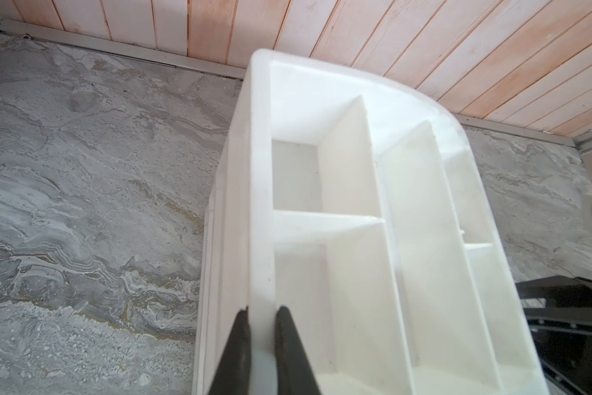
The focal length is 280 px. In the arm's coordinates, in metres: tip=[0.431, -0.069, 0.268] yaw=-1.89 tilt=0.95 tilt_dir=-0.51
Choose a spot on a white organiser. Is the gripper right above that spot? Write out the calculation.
White organiser: pixel (345, 88)
Going straight down, the gripper lands at: (263, 320)
Offset right in the picture ≈ 0.053 m
Offset up in the picture ≈ 0.112 m
Picture right, in the arm's axes = (cos(yaw), sin(yaw)) = (cos(-1.89), sin(-1.89)) = (-0.314, -0.949)
Picture up, in the arm's axes = (-sin(yaw), cos(yaw)) = (0.949, -0.314)
Move = offset right * picture right + offset up * picture up = 0.053 * (-0.314, -0.949) + 0.112 * (0.949, -0.314) = (0.090, -0.085) m
New position = tip + move = (0.431, -0.069) + (0.090, -0.085) = (0.521, -0.154) m
Length of the move = sqrt(0.090^2 + (-0.085)^2) = 0.124 m
Lined up (within 0.02 m)? 0.124 >= 0.02, so no
